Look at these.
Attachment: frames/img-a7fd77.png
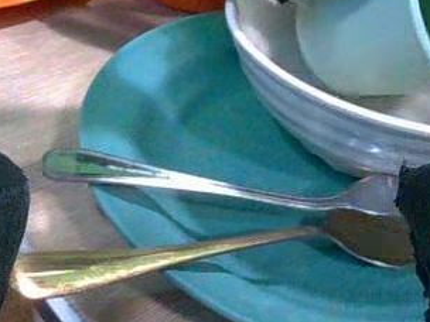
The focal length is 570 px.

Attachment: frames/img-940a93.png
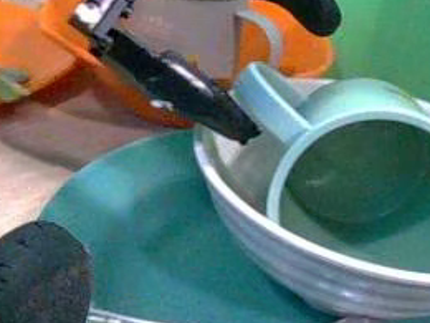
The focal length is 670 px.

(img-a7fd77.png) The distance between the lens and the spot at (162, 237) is 214 millimeters.
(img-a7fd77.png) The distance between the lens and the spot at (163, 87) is 289 millimeters.
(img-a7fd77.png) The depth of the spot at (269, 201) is 230 millimeters.
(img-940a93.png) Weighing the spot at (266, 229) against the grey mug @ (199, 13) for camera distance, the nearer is the spot at (266, 229).
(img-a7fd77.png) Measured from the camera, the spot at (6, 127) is 282 millimeters away.
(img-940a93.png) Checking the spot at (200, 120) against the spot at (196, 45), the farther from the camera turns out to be the spot at (196, 45).
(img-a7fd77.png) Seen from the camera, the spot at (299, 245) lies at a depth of 237 millimeters.
